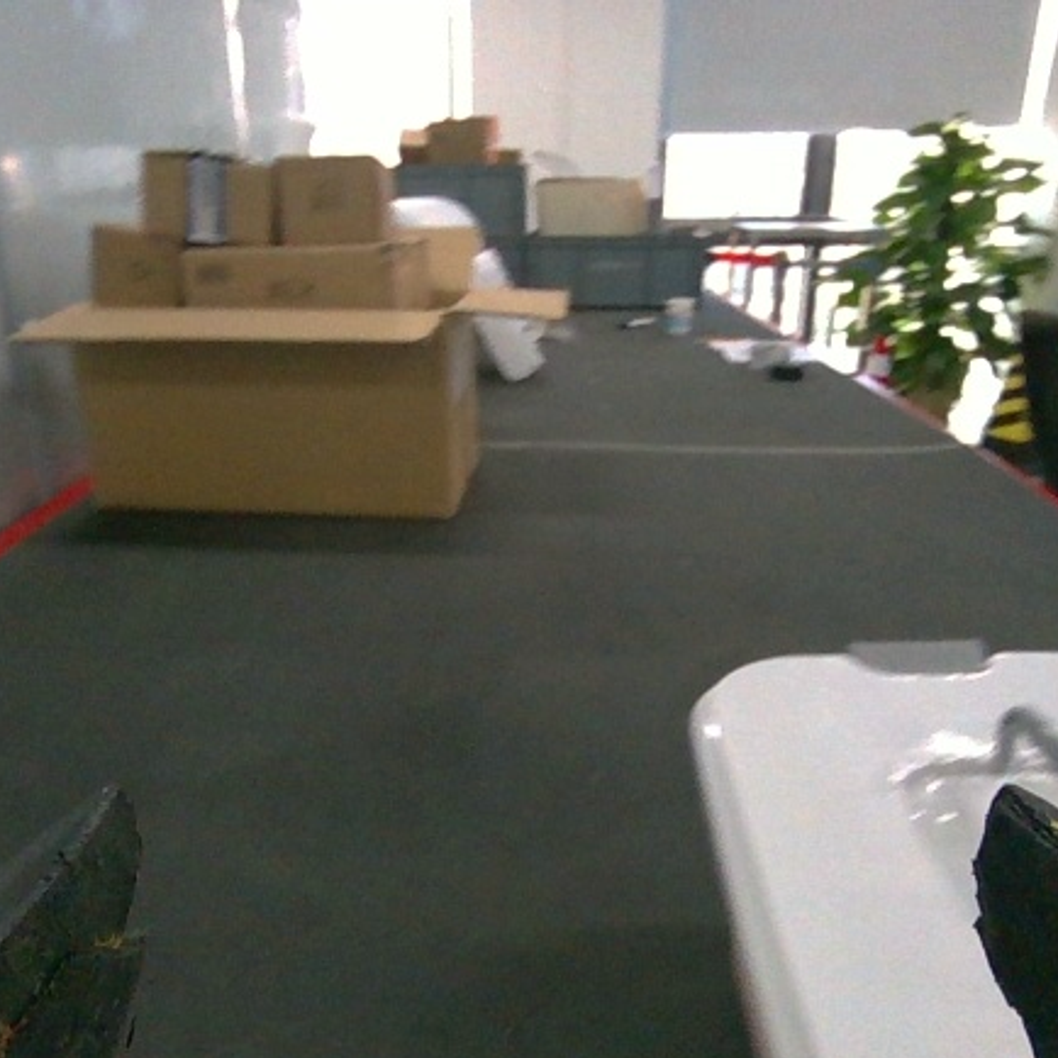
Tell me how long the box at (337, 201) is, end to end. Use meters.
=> Probably 0.133 meters.
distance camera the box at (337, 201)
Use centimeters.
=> It's roughly 112.8 centimeters from the lens.
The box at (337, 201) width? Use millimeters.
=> 93 millimeters
